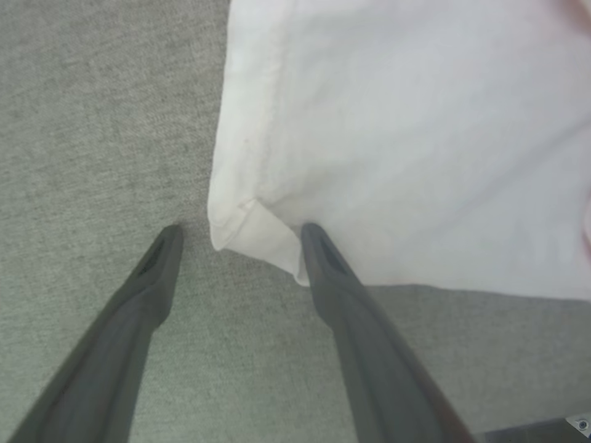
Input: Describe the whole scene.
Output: A white piece of fabric lies on a grey, woven-looking surface, with one corner slightly folded. Two dark grey gripper fingers reach in from the bottom, near that corner. Pinkish patches show at the right edge, and part of a dark object with a pale mark is in the bottom right corner.
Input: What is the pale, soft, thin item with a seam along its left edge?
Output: It is a piece of white fabric, possibly a garment.
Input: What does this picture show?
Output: It shows two dark gripper fingers at the corner of a piece of white fabric lying on a grey surface.
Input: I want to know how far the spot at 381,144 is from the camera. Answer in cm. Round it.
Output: 10
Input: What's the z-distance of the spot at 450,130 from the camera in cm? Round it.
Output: 10
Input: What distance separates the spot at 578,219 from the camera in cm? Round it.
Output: 11
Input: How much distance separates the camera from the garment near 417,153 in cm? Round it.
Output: 10
